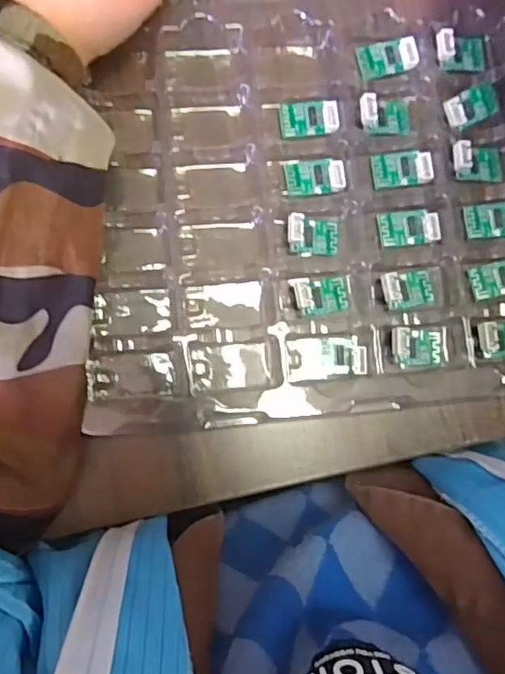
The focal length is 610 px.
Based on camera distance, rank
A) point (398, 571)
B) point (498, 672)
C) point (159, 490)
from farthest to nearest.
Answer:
point (159, 490), point (398, 571), point (498, 672)

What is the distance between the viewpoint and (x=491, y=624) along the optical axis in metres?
0.20

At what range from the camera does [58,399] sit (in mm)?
245

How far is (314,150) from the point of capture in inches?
11.51

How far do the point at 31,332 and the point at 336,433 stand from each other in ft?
0.49

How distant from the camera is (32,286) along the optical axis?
22.9cm

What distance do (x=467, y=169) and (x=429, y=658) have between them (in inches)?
8.72

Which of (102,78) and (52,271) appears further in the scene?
(102,78)

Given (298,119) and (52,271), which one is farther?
(298,119)

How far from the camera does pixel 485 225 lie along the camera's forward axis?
1.025 feet

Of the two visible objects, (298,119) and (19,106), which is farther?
(298,119)

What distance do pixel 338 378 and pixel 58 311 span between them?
135 millimetres

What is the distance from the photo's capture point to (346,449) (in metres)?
0.30

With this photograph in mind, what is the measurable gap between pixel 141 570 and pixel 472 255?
0.678ft

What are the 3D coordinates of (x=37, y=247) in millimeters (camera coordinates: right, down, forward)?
(-82, -34, 225)

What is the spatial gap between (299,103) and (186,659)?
0.25 m

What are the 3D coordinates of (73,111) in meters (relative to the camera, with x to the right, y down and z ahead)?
(-0.070, -0.087, 0.229)

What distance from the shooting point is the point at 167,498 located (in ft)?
0.94

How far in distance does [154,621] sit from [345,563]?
0.08 m

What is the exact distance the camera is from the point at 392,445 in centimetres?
30.3

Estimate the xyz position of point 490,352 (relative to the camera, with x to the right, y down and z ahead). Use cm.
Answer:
(11.6, 0.7, 30.3)

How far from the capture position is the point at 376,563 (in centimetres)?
24.5

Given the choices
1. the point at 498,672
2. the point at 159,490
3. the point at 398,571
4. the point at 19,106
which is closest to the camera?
the point at 498,672
